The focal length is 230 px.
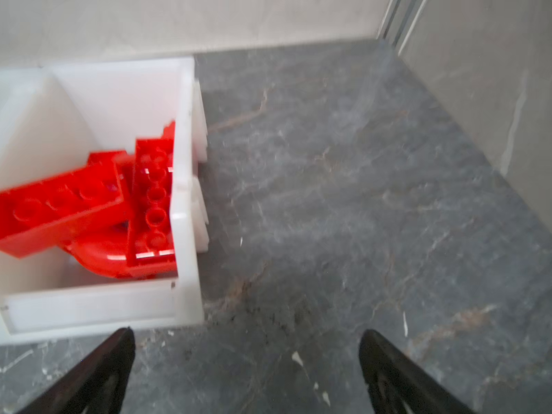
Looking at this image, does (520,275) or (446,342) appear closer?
(446,342)

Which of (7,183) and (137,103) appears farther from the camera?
(137,103)

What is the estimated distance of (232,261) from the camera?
0.590 ft

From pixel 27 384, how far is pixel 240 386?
5.30 inches

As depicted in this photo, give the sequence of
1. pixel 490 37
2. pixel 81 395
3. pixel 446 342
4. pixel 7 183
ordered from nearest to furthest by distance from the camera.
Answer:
pixel 81 395
pixel 7 183
pixel 446 342
pixel 490 37

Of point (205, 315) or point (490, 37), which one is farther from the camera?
point (490, 37)

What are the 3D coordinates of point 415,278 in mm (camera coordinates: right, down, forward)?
(105, 51, 189)

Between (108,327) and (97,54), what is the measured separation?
1.330ft

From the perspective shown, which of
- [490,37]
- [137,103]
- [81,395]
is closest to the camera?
[81,395]

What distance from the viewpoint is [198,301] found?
0.420 ft

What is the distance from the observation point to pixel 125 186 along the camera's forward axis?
0.426 feet

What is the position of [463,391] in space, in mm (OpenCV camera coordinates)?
(113, 105, 156)

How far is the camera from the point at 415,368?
74 mm

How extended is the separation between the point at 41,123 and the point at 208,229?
0.453 feet

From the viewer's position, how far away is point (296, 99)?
29.3 cm

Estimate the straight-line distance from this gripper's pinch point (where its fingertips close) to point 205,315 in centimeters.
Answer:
7.9

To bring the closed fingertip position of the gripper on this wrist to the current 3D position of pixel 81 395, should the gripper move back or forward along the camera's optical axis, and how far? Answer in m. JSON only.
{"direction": "back", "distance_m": 0.035}

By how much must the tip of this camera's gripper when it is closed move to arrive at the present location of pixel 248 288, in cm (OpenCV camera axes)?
(-1.0, 0.6, 7.8)

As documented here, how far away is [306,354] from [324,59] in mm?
351

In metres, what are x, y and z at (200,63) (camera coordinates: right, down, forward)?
(-0.111, -0.194, 0.324)

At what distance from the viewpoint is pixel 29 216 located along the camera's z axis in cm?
11.0

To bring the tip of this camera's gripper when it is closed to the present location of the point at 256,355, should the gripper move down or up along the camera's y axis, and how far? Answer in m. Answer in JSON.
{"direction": "down", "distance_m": 0.041}

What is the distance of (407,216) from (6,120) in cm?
30.8

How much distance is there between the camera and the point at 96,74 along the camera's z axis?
16.6cm

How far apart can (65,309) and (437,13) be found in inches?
20.64

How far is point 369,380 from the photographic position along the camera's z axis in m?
0.092

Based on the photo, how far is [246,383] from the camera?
14.3 cm
